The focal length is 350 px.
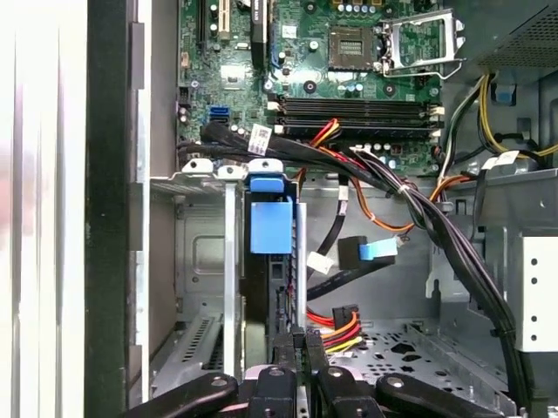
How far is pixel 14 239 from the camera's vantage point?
12.60 inches

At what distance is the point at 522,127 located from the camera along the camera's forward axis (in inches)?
13.33

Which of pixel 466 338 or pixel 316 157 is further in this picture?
pixel 466 338

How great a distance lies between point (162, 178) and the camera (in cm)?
17.2

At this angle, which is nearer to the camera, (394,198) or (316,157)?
(316,157)

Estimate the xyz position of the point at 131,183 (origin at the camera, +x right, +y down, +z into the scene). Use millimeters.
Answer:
(-67, -14, 159)

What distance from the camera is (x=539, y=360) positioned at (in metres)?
0.20

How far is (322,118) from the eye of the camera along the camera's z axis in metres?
0.31

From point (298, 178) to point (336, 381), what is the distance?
18.0 cm

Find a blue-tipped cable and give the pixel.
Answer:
(377, 249)

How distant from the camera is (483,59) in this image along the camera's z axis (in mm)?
287

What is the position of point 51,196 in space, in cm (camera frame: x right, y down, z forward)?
(-21.2, -1.5, 32.1)

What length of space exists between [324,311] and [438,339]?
0.346 ft

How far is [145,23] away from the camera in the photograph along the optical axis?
0.533ft

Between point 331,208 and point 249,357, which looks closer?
point 249,357

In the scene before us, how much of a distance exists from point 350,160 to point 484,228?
113 mm

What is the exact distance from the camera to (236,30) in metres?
0.31

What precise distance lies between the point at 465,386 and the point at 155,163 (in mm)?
259
